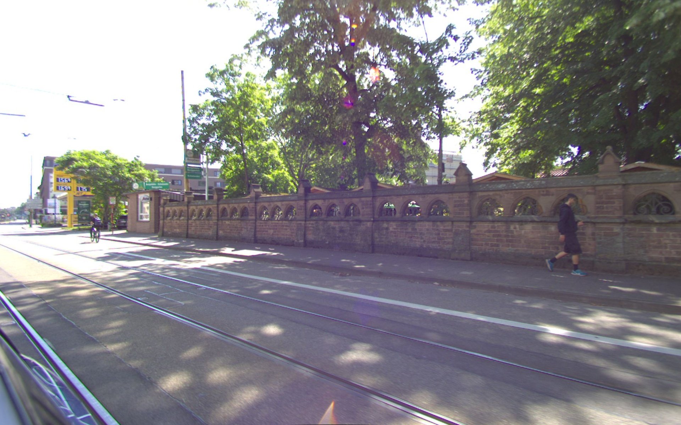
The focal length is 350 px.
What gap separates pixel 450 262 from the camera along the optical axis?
10555mm

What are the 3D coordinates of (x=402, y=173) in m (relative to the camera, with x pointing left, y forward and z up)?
(-3.33, 17.62, 1.84)

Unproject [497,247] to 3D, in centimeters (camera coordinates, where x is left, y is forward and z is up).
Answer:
(-453, 989, -99)

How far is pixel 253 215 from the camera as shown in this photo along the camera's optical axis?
1738 centimetres

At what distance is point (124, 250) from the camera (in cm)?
1781

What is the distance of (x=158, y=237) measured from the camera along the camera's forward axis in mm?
24394

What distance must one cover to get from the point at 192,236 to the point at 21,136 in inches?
373

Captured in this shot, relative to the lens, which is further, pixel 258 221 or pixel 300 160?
pixel 300 160

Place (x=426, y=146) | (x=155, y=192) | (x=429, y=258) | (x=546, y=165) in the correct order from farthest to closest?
(x=155, y=192) > (x=546, y=165) > (x=426, y=146) > (x=429, y=258)

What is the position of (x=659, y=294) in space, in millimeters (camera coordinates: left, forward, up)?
(-5804, 6326, -1451)

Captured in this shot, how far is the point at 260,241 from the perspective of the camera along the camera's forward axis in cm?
1696

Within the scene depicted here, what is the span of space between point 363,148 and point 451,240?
27.7 feet

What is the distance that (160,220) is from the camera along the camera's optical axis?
91.7ft

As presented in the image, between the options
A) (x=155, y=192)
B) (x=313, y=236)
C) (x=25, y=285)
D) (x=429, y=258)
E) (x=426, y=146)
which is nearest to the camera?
(x=25, y=285)

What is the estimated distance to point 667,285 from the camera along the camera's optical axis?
23.0 ft

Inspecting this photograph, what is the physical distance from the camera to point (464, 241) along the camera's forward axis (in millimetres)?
10366

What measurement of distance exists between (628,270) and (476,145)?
26065mm

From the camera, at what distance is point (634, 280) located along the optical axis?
24.7 ft

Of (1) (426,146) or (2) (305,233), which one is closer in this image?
(2) (305,233)

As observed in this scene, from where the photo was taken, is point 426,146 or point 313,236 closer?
point 313,236

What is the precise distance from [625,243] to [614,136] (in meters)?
5.90

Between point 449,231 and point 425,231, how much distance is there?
2.62 feet

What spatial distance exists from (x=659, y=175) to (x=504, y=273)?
382 cm
